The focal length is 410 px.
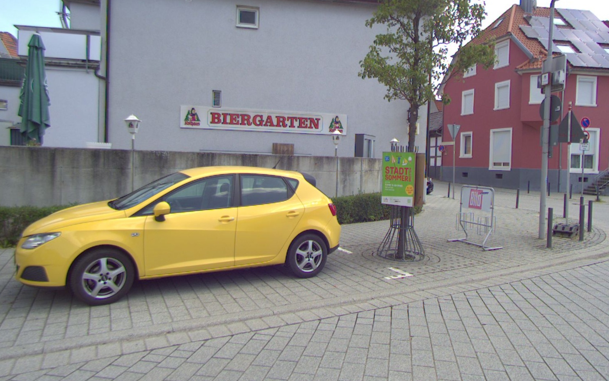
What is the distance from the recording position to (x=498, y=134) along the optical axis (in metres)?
28.5

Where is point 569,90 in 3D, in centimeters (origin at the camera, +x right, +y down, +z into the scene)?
(1706, -613, 2534)

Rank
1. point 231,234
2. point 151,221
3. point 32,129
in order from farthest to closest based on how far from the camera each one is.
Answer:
point 32,129, point 231,234, point 151,221

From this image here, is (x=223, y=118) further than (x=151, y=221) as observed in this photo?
Yes

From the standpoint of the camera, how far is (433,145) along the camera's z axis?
36.6 meters

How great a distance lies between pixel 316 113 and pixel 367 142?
306cm

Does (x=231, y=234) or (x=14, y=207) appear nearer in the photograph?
(x=231, y=234)

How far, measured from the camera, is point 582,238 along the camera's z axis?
341 inches

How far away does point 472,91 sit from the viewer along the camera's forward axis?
101 ft

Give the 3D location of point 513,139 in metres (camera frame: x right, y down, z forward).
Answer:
(14.14, -3.29, 26.98)

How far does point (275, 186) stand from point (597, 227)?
904cm

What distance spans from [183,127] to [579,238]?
40.4 feet

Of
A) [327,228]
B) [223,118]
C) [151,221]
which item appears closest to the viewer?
[151,221]

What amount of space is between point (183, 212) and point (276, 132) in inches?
416

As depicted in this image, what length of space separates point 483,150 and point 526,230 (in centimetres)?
2220

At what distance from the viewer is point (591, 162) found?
84.9 ft

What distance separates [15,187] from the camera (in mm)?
7893

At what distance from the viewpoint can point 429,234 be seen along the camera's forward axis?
28.3 feet

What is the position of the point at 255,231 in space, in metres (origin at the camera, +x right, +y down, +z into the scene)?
(-0.62, 0.50, 5.25)

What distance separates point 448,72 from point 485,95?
25.9 metres

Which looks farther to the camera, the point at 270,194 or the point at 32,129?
the point at 32,129

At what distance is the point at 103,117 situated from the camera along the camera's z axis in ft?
47.1

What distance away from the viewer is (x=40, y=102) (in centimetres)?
999
